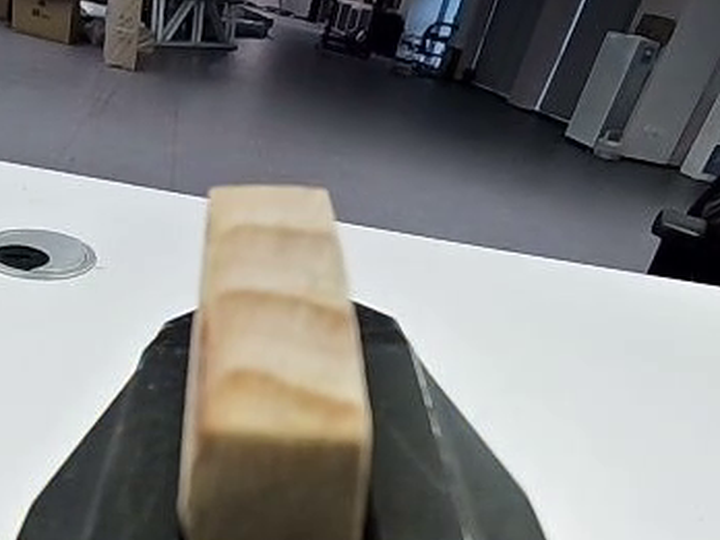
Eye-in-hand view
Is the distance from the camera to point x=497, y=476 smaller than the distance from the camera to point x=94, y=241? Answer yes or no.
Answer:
yes
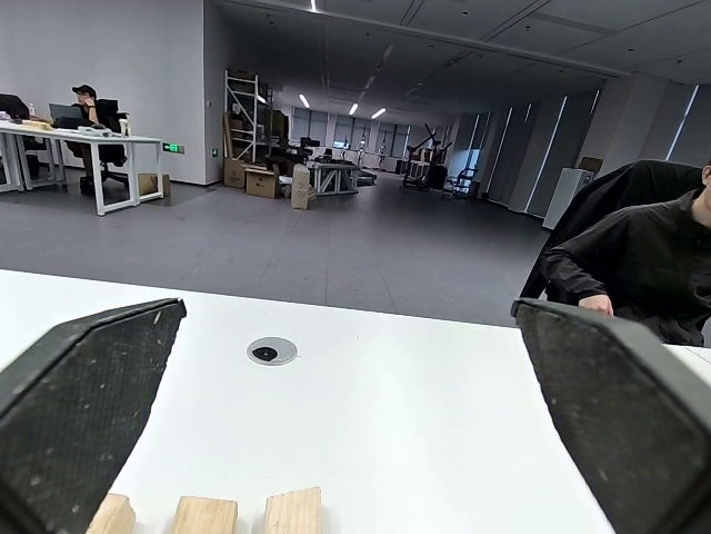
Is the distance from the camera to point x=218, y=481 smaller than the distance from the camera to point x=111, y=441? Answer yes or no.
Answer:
no
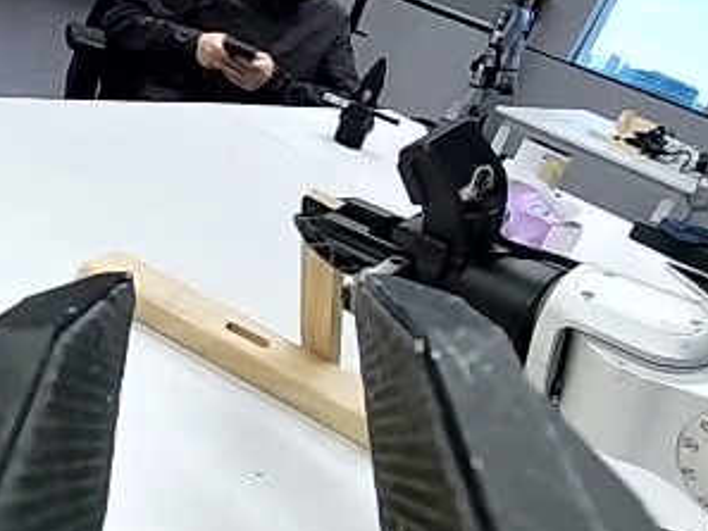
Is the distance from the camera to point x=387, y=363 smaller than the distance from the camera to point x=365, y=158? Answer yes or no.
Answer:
yes
